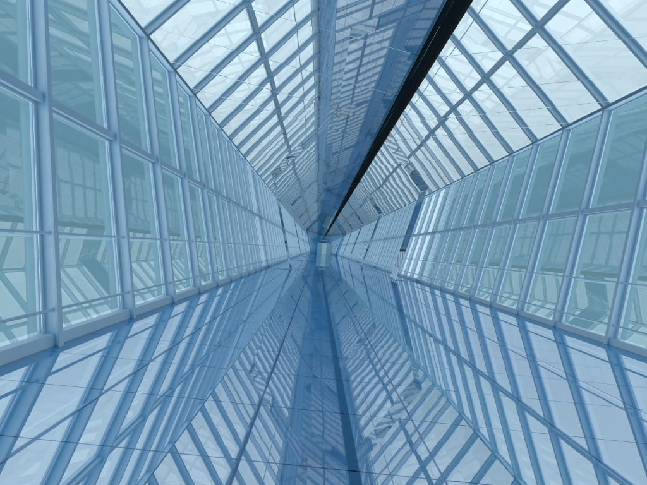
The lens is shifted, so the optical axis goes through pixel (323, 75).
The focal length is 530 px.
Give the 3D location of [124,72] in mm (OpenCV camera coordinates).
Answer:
(-12579, -227, 33863)

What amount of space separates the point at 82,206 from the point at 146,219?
6.83m

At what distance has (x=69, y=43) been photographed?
125 feet

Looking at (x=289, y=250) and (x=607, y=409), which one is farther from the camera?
(x=289, y=250)

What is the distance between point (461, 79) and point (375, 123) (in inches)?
127

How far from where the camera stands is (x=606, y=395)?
190 inches

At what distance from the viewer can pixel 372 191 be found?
974 inches

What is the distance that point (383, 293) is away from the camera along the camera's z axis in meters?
14.7

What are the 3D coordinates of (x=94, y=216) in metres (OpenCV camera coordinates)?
(-11.62, 7.16, 27.15)

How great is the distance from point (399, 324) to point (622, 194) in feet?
102

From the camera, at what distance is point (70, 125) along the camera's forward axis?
109ft

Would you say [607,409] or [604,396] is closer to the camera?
[607,409]

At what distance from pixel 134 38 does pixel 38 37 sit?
105ft

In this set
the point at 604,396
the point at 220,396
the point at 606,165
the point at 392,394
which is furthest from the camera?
the point at 606,165

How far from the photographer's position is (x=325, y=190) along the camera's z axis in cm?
2622

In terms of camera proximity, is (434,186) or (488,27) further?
(434,186)

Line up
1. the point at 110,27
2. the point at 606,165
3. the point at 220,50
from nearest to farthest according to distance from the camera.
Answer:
the point at 110,27
the point at 220,50
the point at 606,165

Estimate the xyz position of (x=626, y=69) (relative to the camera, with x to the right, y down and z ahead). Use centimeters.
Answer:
(494, -10, 871)

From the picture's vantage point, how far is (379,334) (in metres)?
7.19

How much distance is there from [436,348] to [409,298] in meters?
8.00

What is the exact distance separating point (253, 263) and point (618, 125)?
1142 inches

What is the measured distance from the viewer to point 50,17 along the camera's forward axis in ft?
132

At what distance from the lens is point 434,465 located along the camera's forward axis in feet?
9.14
